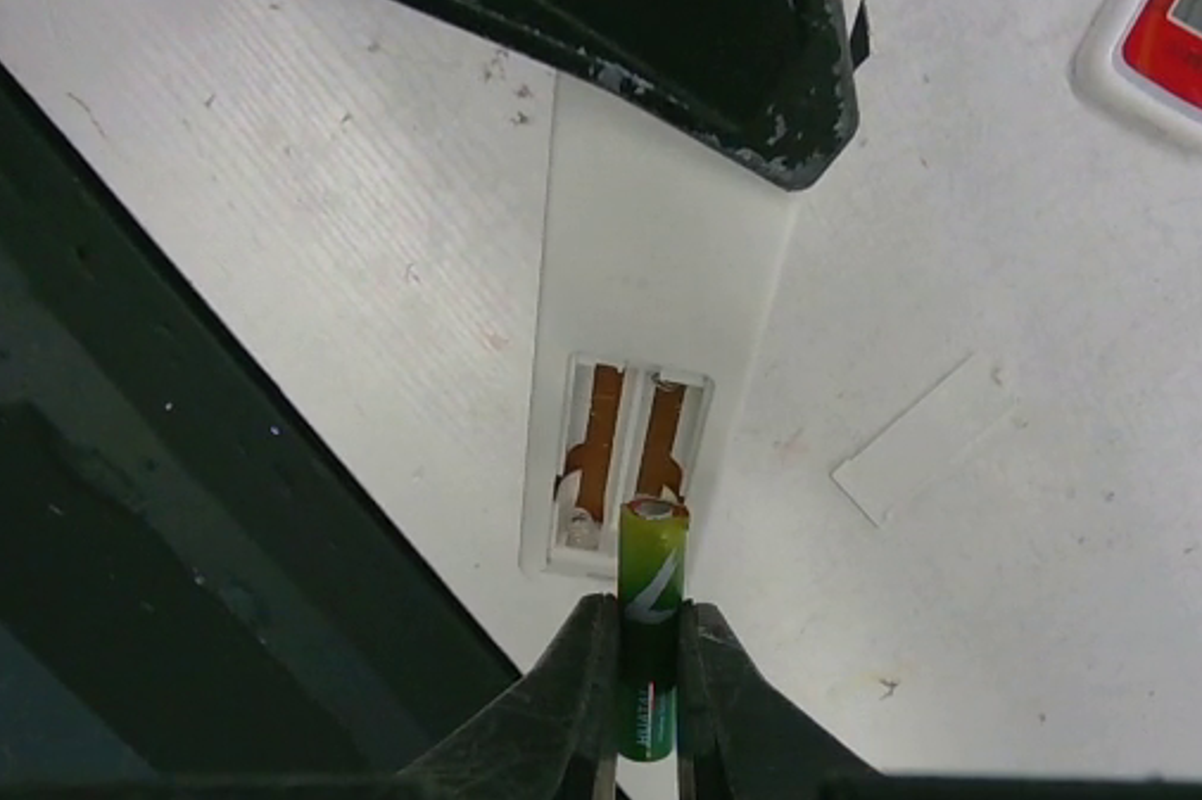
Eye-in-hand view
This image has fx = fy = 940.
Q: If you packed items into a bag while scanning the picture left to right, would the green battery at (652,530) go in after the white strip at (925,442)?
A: no
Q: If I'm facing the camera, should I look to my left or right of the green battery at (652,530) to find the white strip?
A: left
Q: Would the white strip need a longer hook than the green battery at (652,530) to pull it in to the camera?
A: yes
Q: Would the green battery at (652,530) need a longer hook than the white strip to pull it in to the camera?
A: no
